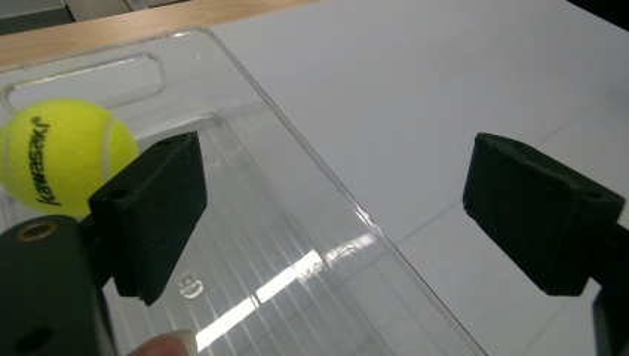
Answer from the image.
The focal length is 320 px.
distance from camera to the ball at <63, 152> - 15.7cm
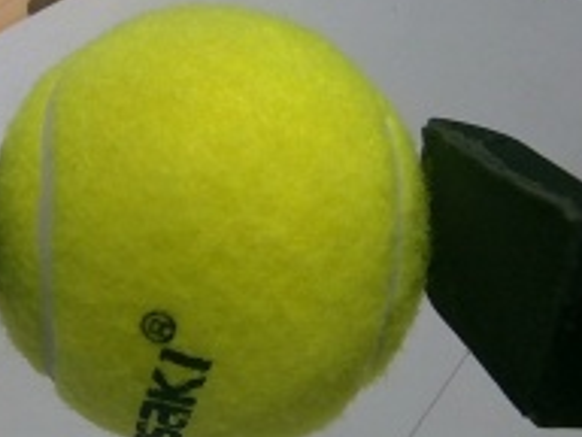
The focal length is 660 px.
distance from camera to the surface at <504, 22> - 46.1cm
